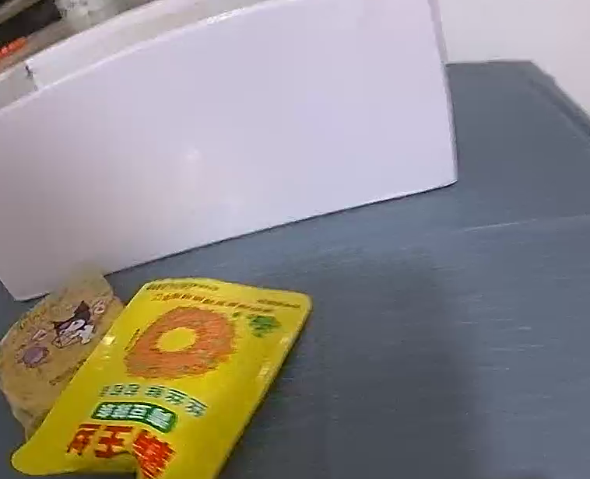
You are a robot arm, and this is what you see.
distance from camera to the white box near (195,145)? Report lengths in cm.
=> Along the camera's viewing axis, the white box near (195,145) is 23.0cm out.
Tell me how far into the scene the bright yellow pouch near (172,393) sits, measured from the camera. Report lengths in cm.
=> The photo places the bright yellow pouch near (172,393) at a depth of 16.3cm.
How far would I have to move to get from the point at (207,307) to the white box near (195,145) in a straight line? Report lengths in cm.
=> The actual distance between the point at (207,307) and the white box near (195,145) is close to 8.1cm.
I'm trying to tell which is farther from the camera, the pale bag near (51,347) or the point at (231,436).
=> Of the pale bag near (51,347) and the point at (231,436), the more distant from the viewpoint is the pale bag near (51,347).
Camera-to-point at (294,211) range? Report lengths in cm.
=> The camera is separated from the point at (294,211) by 26.1cm.
